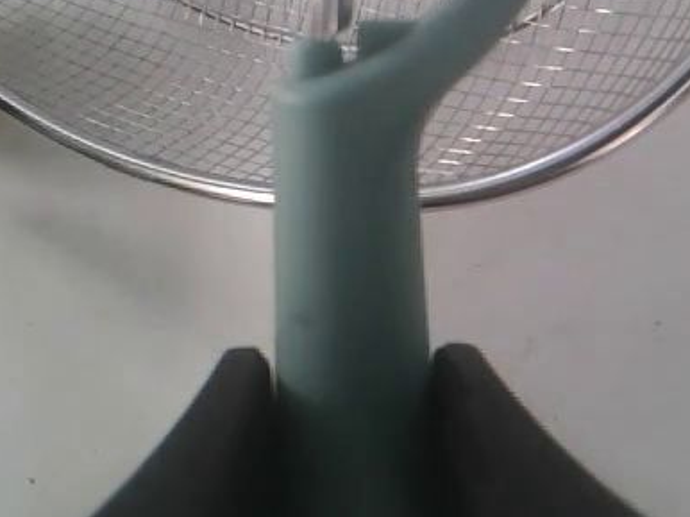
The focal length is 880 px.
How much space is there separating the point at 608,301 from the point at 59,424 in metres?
0.234

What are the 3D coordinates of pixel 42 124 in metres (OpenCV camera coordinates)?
(-0.092, -0.041, 0.265)

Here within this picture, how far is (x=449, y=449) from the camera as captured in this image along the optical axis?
0.099 meters

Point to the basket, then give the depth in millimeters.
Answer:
(215, 186), 233 millimeters

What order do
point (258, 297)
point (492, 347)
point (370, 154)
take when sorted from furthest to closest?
point (258, 297) > point (492, 347) > point (370, 154)

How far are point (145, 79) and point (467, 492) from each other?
10.38 inches

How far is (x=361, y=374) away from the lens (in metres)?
0.103

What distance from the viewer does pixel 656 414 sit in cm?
26.3

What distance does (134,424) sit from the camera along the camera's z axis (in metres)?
0.357

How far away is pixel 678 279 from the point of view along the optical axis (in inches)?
9.96

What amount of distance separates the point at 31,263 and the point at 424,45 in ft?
1.007

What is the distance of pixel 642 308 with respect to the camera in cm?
25.9

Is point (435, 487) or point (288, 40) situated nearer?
point (435, 487)

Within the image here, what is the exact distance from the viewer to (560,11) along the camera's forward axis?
0.251 meters

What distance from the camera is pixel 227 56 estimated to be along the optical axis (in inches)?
11.98

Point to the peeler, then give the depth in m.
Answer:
(347, 237), 0.102 m

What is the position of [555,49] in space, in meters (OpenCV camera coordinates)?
(0.061, -0.061, 0.255)

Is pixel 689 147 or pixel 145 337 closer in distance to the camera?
pixel 689 147

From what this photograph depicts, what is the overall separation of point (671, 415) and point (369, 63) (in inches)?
7.79
